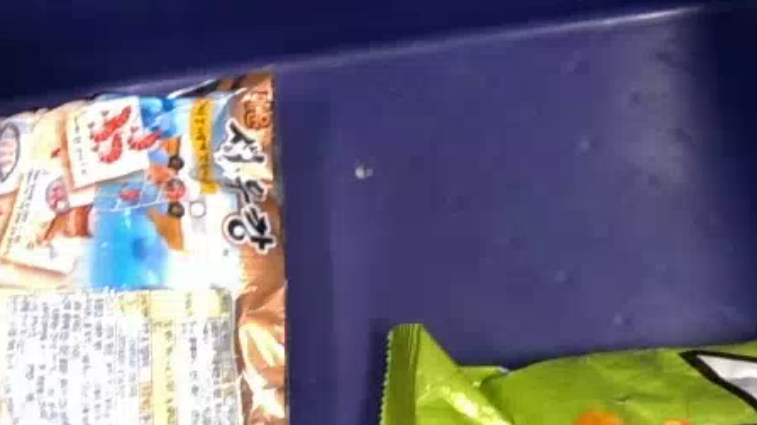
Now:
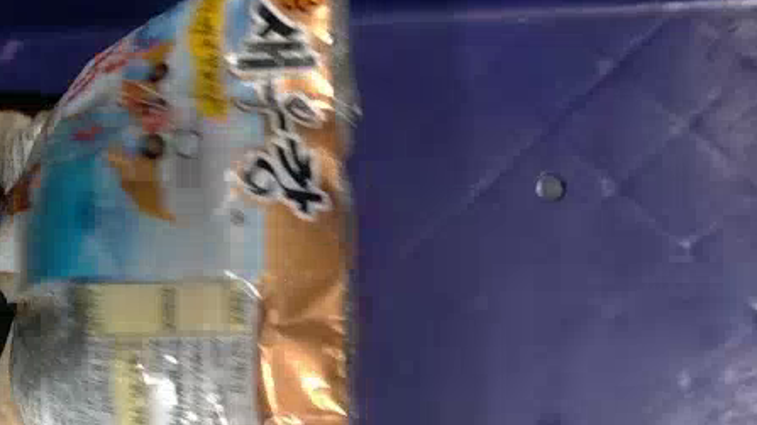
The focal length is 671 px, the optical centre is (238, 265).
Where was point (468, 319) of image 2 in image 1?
[317, 260]
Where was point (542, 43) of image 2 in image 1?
[352, 78]
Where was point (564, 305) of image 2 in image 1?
[379, 244]
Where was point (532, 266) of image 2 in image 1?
[356, 221]
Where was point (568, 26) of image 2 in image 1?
[367, 67]
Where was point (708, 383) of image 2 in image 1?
[468, 284]
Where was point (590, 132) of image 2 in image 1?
[386, 132]
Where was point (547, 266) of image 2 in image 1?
[366, 220]
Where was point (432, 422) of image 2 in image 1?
[298, 332]
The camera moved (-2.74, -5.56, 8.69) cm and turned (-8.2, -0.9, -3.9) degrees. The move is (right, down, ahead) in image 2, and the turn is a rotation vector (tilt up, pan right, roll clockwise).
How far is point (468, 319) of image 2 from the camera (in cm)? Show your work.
In image 1: (317, 260)
Lens distortion: small
With the camera's turn undone = (317, 260) rotated by (8.2, 0.9, 3.9) degrees = (332, 169)
Parallax in y = 169 − 319 = -150 px
Pixels from centre = 169 − 265 = -96 px
Depth = (focal length × move down − pixels from centre × move ahead) / parallax = (671 × (-5.56) − (-96) × 8.69) / (-150) = (-3730.76 − (-834.24)) / (-150) = -2896.52 / (-150) = 19.3 cm
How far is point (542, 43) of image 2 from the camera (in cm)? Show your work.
In image 1: (352, 78)
Lens distortion: small
With the camera's turn undone = (352, 78) rotated by (8.2, 0.9, 3.9) degrees = (386, -22)
Parallax in x = 386 − 542 = -156 px
Pixels from centre = 386 − 238 = 148 px
Depth = (focal length × move right − pixels from centre × move ahead) / parallax = (671 × (-2.74) − 148 × 8.69) / (-156) = (-1838.54 − 1286.12) / (-156) = -3124.66 / (-156) = 20.0 cm
